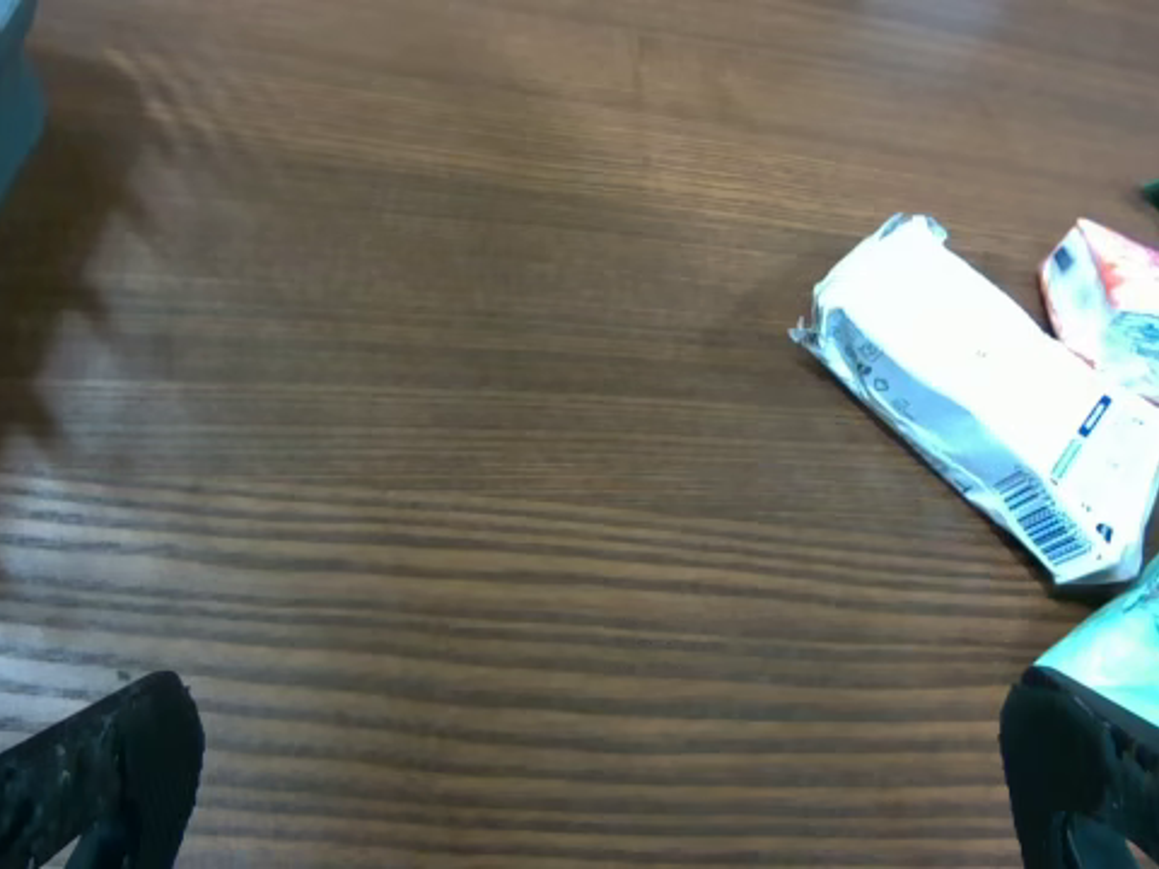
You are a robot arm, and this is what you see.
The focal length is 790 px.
More than 2 cm wide: is that true of the white packet at x=1051, y=447? Return a boolean.
Answer:
True
Find the real distance, not the image one, between the printed barcode at x=1051, y=532 and the white packet at x=1051, y=447.
Answer:
Around 2.5 cm.
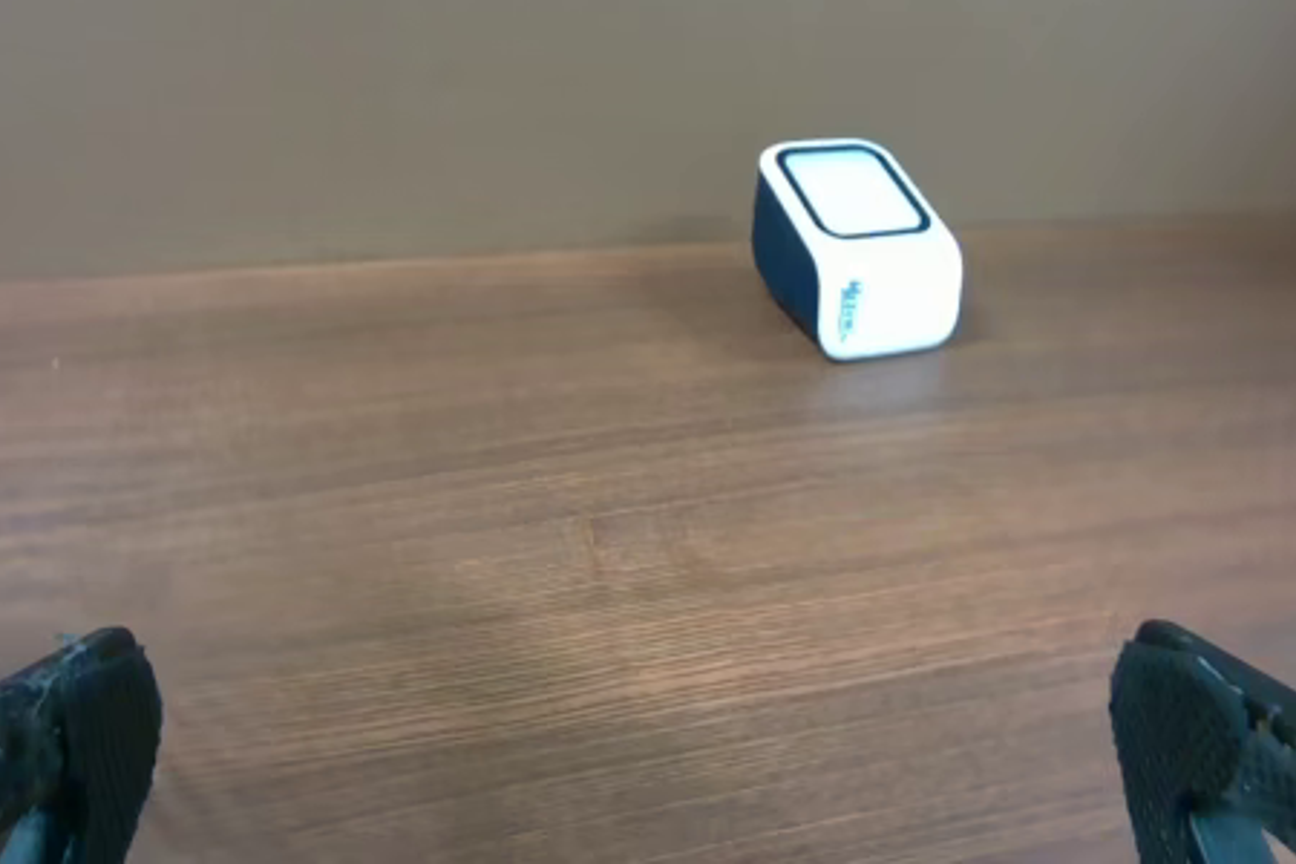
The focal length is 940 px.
More than 19 cm wide: is that true of the white barcode scanner? Return a boolean.
Answer:
False
